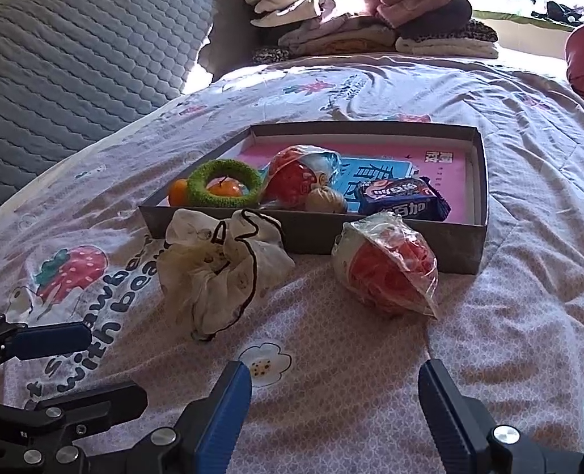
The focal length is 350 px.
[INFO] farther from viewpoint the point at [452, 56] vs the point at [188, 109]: the point at [452, 56]
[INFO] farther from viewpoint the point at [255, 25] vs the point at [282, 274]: the point at [255, 25]
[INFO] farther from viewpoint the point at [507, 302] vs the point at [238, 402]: the point at [507, 302]
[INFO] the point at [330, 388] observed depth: 159 millimeters
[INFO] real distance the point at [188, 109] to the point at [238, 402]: 785 millimeters
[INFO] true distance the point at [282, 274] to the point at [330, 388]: 78 millimeters
